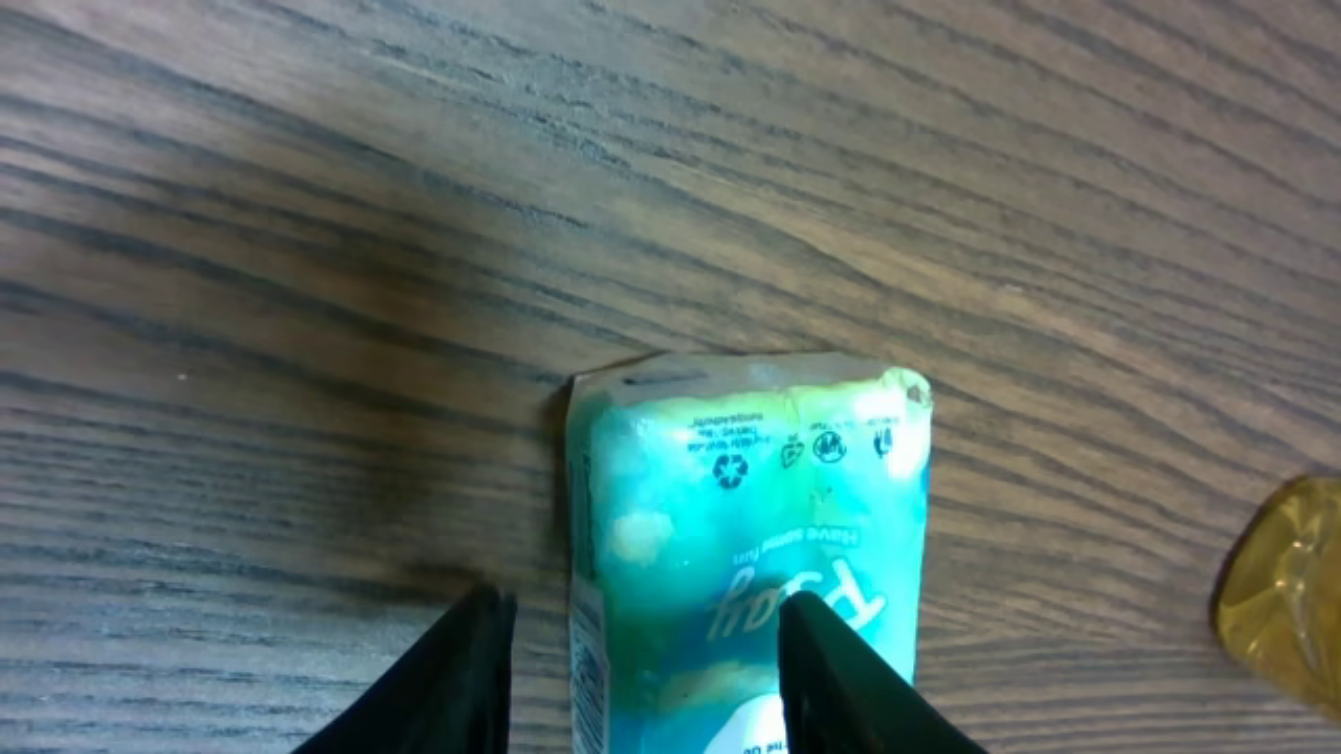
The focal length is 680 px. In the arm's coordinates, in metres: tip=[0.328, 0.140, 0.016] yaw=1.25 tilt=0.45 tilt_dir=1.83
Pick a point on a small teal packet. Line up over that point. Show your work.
Small teal packet: at (746, 457)
Spot straight below the gripper: (663, 623)
Gap right in the image ~ 0.010 m
Gap up in the image ~ 0.024 m
Image right, in the arm's axes = (cos(yaw), sin(yaw)) = (cos(1.25), sin(1.25)) = (0.315, 0.949)
Image up, in the arm's axes = (-sin(yaw), cos(yaw)) = (-0.949, 0.315)
Move = gap right * image right + gap up * image up = 0.010 * (0.315, 0.949) + 0.024 * (-0.949, 0.315) = (-0.020, 0.017) m
Goal = tip + move = (0.328, 0.140) + (-0.020, 0.017) = (0.308, 0.157) m
Length of the move = sqrt((-0.020)**2 + 0.017**2) = 0.026 m
Lined up before the move (within 0.02 m)? 0.026 >= 0.02, so no
